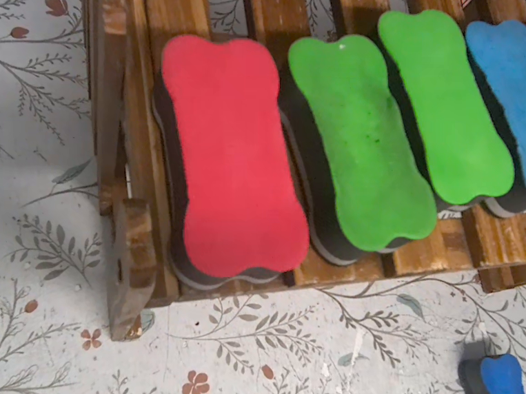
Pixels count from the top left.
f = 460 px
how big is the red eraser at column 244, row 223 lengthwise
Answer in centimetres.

6.5 cm

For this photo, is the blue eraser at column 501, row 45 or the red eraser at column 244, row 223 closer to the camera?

the red eraser

